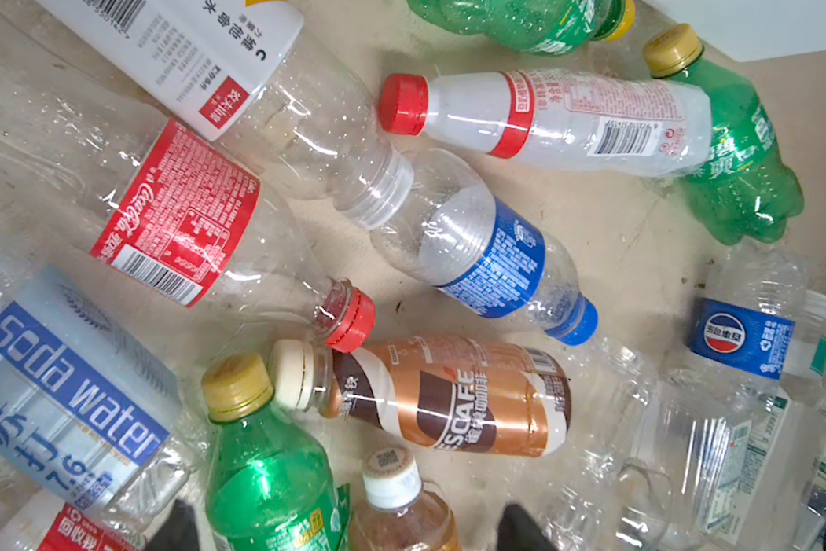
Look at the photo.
[request] From the camera's spot, on which side of the blue label located at (494, 290) should I tell someone to look for the green bottle located at (279, 512), left or right?
[reply] Left
[request] With the camera turned upside down around its lens axis, which side of the white-labelled bottle located at (562, 119) would the green bottle located at (279, 512) be on, right or left?
[reply] Right
[request] Suppose the white-labelled bottle located at (562, 119) gets flicked horizontally so it crosses the whole picture before leaving. Does it go right or left?
[reply] Left
